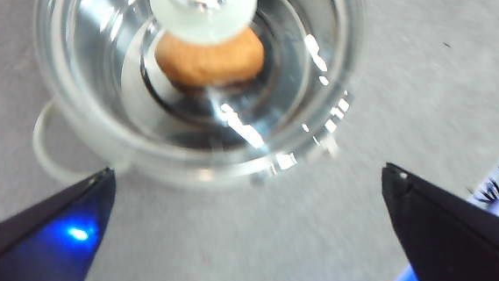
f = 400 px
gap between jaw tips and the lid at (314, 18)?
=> 25.4 centimeters
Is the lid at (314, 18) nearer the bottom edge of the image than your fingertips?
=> no
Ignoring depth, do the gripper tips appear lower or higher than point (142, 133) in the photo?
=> lower
